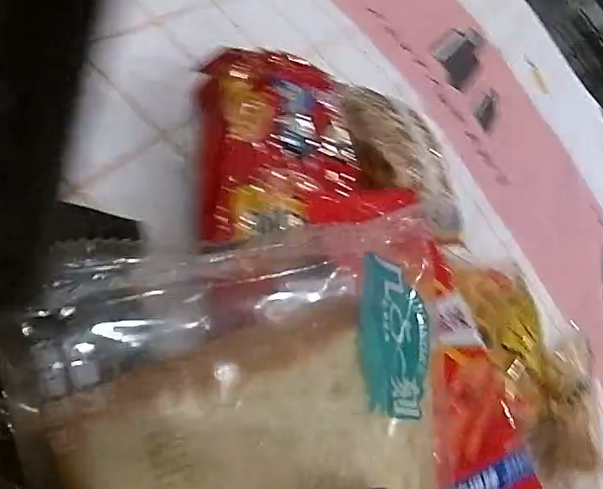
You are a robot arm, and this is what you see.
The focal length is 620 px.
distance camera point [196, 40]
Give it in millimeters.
I'd say 275 mm.
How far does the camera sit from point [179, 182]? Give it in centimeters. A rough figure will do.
Looks like 23 cm.
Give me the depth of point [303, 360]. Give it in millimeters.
The camera is 124 mm from point [303, 360].
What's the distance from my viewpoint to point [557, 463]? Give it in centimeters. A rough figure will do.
Point [557, 463] sits about 31 cm away.
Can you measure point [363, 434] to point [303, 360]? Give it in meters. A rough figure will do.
Around 0.02 m, point to point.
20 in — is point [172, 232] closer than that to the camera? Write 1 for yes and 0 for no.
1
